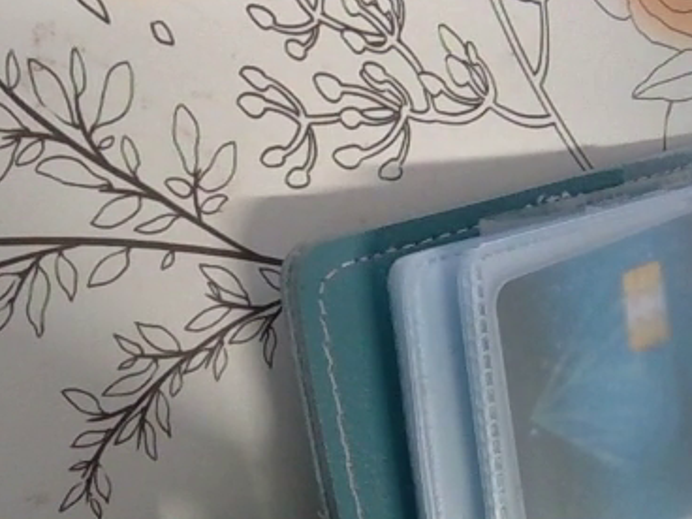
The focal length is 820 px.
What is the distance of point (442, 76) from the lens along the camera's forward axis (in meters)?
0.114

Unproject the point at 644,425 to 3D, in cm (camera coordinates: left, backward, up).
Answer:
(-3.9, -11.3, -2.2)

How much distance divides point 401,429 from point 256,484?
0.020 metres

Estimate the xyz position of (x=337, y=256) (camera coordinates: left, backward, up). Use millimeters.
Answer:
(1, -97, 0)

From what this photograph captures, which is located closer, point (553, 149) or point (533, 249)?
point (533, 249)

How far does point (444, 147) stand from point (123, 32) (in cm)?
4.6

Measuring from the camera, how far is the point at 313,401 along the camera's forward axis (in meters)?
0.094

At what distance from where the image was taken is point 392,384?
9.7cm

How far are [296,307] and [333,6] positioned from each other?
1.53 inches

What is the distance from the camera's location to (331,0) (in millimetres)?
104

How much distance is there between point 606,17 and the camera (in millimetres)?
129

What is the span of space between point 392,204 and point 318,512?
42mm

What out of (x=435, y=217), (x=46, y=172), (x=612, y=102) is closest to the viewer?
(x=46, y=172)

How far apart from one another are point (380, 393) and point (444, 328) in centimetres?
1.1

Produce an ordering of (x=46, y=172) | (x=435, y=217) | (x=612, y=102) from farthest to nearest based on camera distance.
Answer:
(x=612, y=102)
(x=435, y=217)
(x=46, y=172)

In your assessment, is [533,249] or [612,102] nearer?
[533,249]

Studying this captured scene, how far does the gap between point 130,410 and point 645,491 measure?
70 millimetres

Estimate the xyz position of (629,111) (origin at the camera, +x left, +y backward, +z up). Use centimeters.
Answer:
(-4.3, -13.2, 2.2)

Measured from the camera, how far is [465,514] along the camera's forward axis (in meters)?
0.099

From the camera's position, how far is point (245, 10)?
0.098m

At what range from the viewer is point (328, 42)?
0.342ft

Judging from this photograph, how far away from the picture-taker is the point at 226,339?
0.098 meters

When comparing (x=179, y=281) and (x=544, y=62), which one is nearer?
(x=179, y=281)
